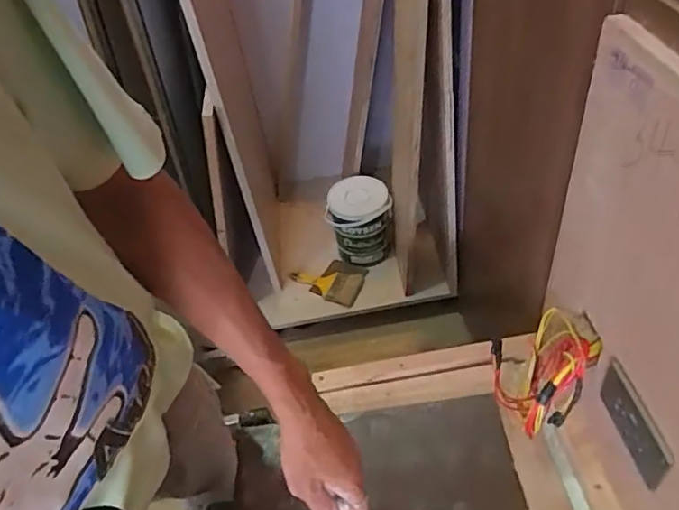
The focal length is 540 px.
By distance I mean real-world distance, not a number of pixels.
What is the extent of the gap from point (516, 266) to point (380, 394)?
1.914ft

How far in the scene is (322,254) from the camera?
196.5cm

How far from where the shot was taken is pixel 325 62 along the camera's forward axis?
1729mm

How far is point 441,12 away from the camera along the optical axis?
1066mm

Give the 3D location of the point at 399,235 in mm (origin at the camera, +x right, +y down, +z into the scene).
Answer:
(186, -63, 1638)

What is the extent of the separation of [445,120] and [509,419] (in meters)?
0.725

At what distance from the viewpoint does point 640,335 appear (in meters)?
0.599

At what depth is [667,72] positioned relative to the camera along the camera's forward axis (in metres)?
0.436

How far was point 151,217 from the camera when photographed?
0.403 m

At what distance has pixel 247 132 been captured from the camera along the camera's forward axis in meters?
1.768

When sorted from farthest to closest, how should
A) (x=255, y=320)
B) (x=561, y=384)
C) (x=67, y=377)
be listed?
(x=561, y=384)
(x=255, y=320)
(x=67, y=377)

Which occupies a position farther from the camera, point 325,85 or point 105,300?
point 325,85

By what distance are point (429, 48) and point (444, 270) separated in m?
0.637

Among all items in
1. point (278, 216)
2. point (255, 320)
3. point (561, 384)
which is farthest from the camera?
point (278, 216)

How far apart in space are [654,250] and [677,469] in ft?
0.766

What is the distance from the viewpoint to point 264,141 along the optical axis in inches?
73.94

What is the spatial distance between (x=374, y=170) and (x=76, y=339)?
1.814 m

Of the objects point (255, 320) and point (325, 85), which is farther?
point (325, 85)

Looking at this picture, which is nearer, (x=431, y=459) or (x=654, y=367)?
(x=654, y=367)

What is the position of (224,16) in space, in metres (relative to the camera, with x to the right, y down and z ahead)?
(-0.337, -0.705, 1.563)

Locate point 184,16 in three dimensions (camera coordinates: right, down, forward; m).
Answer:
(-0.307, -0.474, 1.054)

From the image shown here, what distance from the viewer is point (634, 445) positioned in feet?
1.982

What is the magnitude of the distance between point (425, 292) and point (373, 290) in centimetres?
15.8
